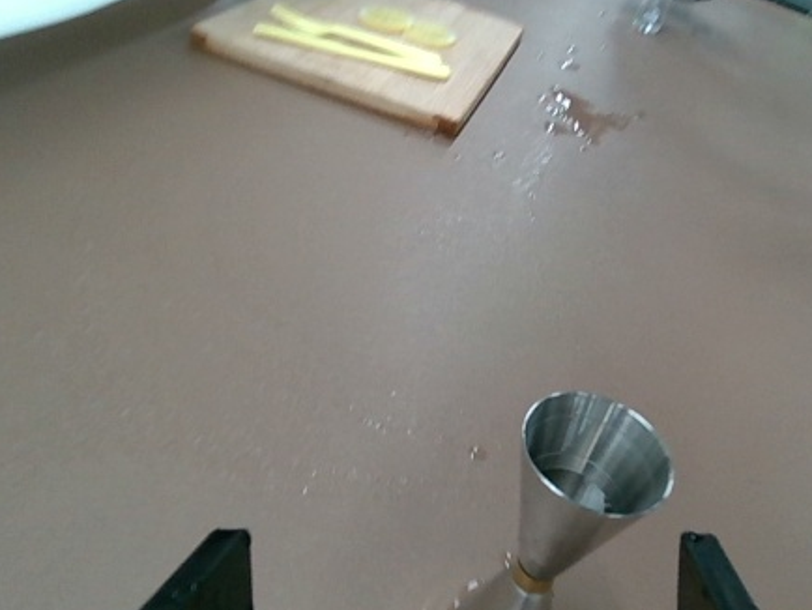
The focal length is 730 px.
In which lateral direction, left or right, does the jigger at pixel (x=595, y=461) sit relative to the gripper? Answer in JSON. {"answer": "right"}
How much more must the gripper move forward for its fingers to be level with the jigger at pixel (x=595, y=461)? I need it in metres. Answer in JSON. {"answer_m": 0.071}
